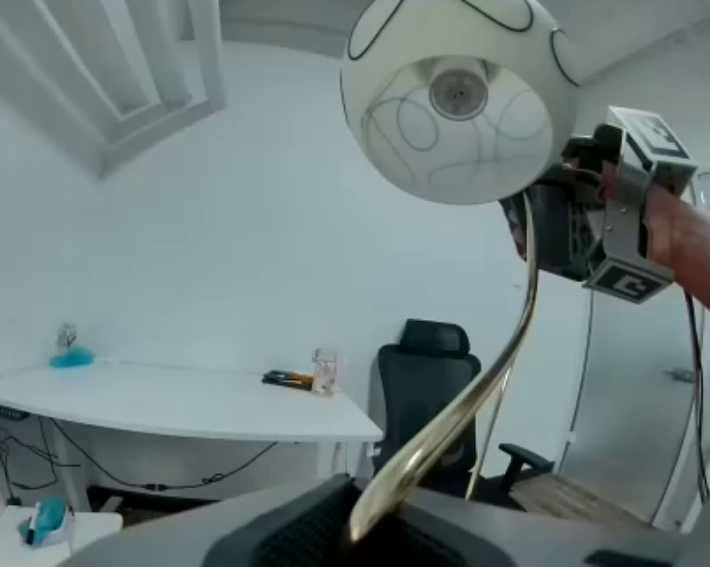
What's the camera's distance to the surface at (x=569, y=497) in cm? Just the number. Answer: 117.9
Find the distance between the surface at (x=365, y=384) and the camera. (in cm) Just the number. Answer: 114.4
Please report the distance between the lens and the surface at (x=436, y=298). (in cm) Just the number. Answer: 127.8
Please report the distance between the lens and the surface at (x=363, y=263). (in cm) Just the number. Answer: 119.0
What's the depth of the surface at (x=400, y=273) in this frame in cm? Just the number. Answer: 123.4
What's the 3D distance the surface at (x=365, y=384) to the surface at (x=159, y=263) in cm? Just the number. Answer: 103.3
